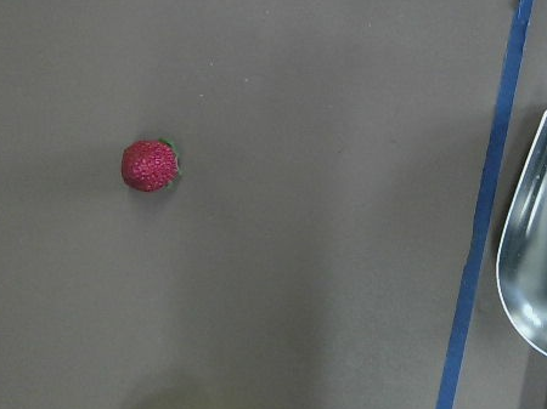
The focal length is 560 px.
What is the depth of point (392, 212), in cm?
34.4
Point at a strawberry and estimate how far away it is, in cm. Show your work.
Pixel: (148, 168)
Opposite edges: (122, 165), (178, 165)
Apparent span = 178 − 122 = 56 px
Real span ≈ 3.1 cm
Distance from the camera = focal length × real span ÷ apparent span = 560 × 3.1 ÷ 56 = 31.0 cm
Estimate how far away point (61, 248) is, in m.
0.35
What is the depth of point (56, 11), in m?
0.35
